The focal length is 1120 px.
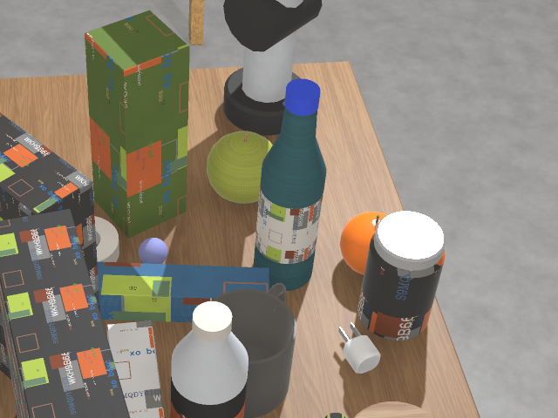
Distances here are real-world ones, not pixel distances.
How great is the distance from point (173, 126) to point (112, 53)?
0.10m

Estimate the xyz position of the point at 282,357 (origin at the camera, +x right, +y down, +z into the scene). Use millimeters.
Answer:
(3, 127, 956)

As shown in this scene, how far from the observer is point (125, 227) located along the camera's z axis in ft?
3.73

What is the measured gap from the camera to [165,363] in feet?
3.39

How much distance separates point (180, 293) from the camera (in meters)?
1.04

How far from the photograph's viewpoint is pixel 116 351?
0.93 m

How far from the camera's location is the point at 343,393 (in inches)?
40.31

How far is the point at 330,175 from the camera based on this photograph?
1.23 meters

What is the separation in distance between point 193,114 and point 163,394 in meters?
0.39

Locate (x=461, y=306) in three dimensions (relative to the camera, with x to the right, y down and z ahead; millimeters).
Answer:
(372, 200, 2267)

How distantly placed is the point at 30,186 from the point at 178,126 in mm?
283

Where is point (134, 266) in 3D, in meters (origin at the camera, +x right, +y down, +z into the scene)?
(-0.137, 0.055, 1.065)

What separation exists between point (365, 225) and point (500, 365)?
116.1 cm

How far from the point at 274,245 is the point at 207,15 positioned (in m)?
1.94

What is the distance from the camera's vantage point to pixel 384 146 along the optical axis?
8.539 ft

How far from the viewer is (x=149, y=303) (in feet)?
3.44

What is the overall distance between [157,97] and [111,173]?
11.2 cm

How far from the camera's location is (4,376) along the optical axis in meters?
1.01
